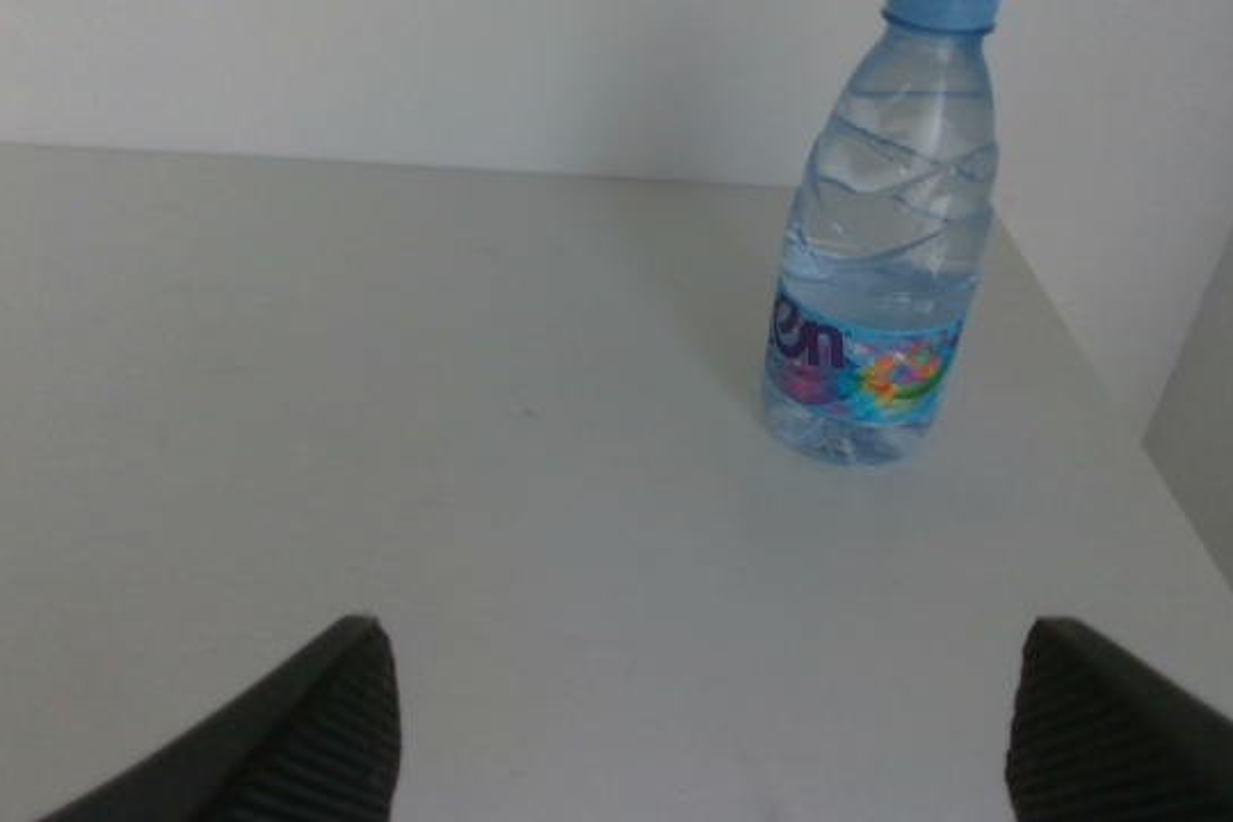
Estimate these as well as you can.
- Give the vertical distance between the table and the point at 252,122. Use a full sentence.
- Measured up from the table, the point at 252,122 is at 2.1 cm.
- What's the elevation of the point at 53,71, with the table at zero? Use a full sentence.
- Relative to the table, the height of the point at 53,71 is 4.1 cm.
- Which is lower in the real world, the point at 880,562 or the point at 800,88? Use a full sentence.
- The one that's lower is the point at 880,562.
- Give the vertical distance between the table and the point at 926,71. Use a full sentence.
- The point at 926,71 is 14.6 cm above the table.
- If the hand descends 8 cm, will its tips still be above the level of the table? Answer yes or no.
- yes
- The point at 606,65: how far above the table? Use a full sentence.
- The point at 606,65 is 6.4 cm above the table.
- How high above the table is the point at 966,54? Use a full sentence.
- Measured up from the table, the point at 966,54 is at 15.1 cm.
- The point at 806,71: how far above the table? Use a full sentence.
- Measured up from the table, the point at 806,71 is at 6.8 cm.
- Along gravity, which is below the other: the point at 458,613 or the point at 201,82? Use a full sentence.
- Of the point at 458,613 and the point at 201,82, the point at 458,613 is lower.
